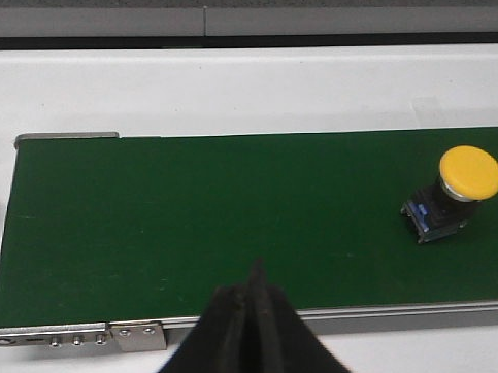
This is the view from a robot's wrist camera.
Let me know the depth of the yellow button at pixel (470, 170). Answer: 12.9 in from the camera.
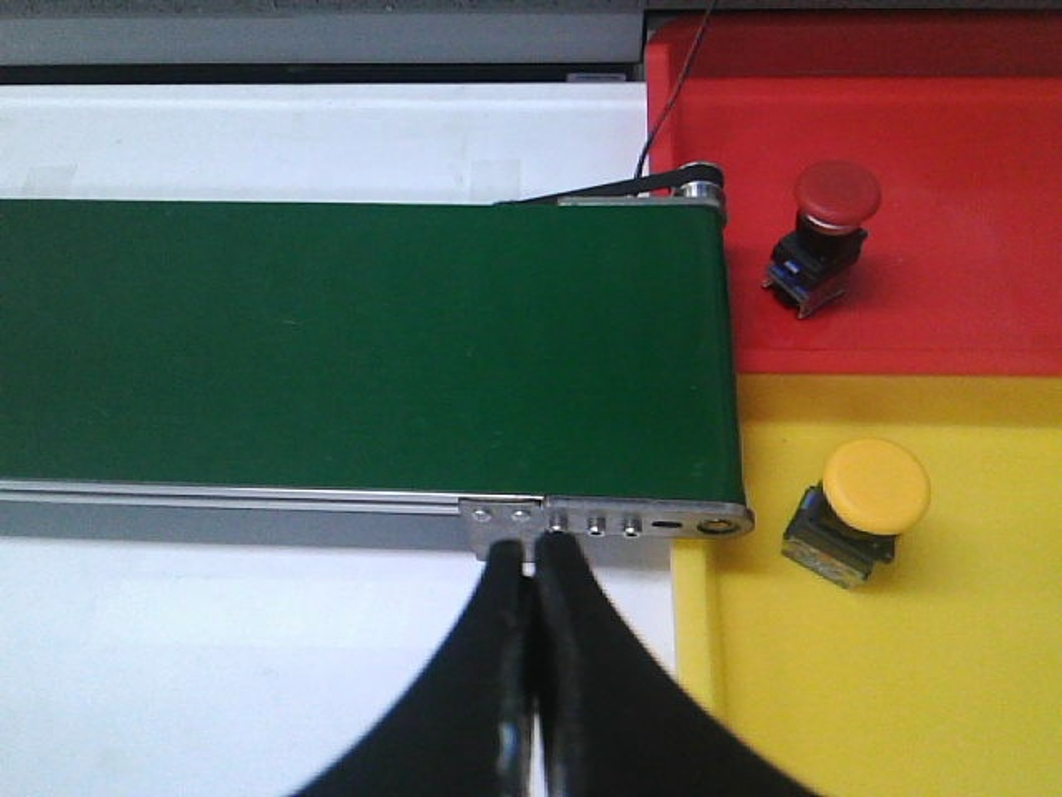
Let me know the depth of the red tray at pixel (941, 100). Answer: 19.9 in from the camera.
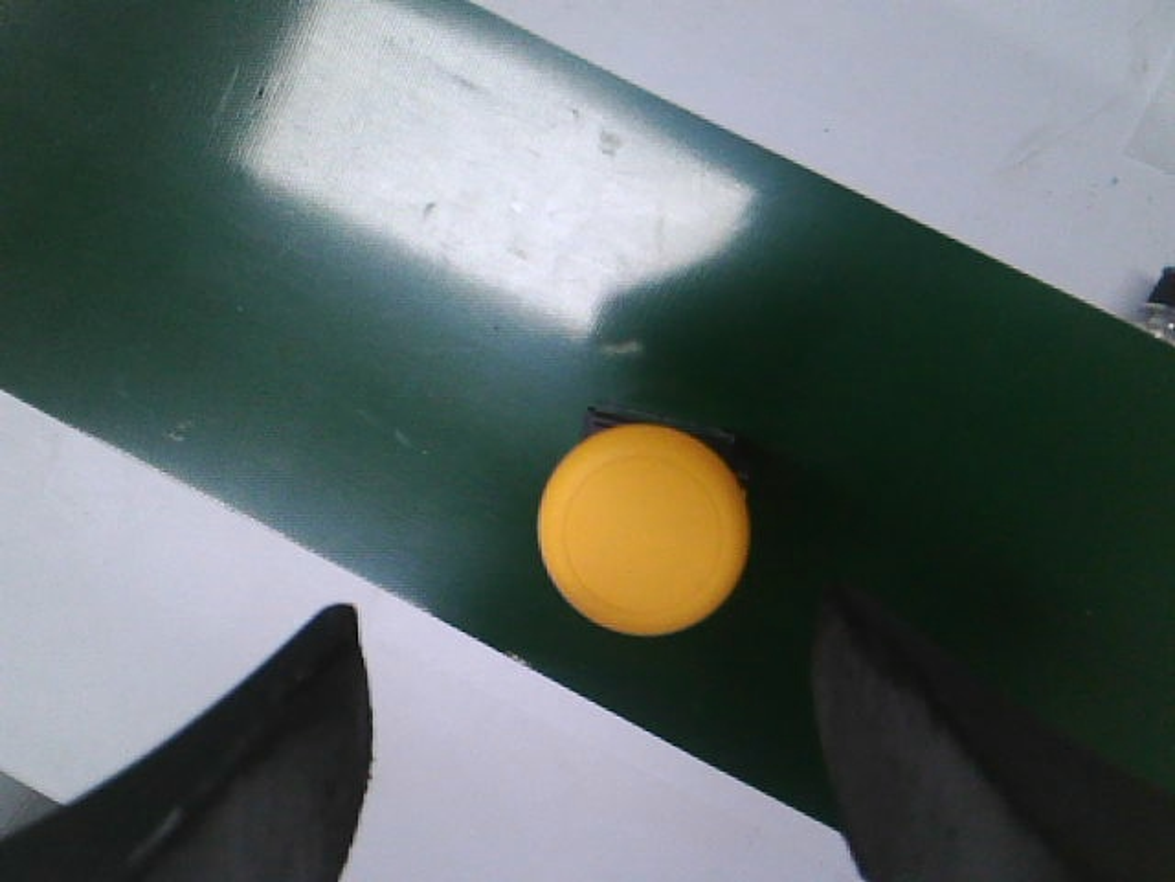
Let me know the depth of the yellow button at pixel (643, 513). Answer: 5.8 in from the camera.
